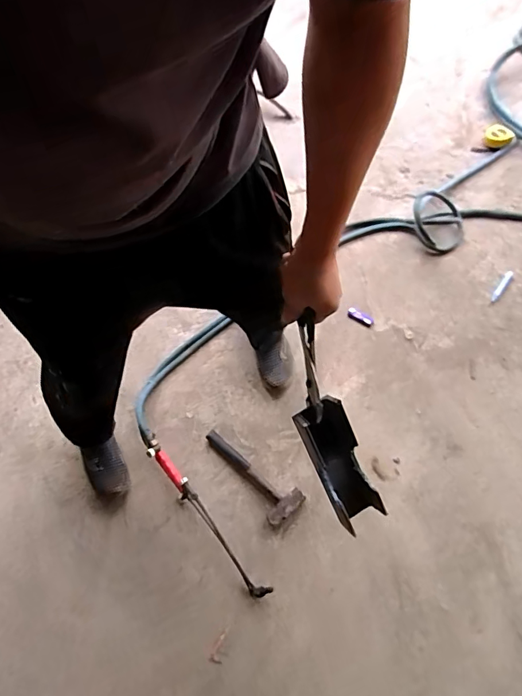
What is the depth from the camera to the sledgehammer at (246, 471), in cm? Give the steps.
Opposite edges: (211, 430), (282, 524)
Physical size across the view ≈ 32.3 cm
Apparent size = √((282 − 211)² + (524 − 430)²) = 118 px
Focal length ≈ 450 px
Depth = focal length × physical size / apparent size = 450 × 32.3 / 118 = 123.2 cm
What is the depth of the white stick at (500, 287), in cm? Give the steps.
Opposite edges: (511, 271), (492, 304)
Physical size across the view ≈ 12.3 cm
Apparent size = √((511 − 492)² + (304 − 271)²) = 38 px
Depth = focal length × physical size / apparent size = 450 × 12.3 / 38 = 145.7 cm
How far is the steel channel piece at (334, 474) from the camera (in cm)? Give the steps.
Opposite edges: (299, 412), (354, 536)
Physical size across the view ≈ 19.4 cm
Apparent size = √((354 − 299)² + (536 − 412)²) = 136 px
Depth = focal length × physical size / apparent size = 450 × 19.4 / 136 = 64.2 cm
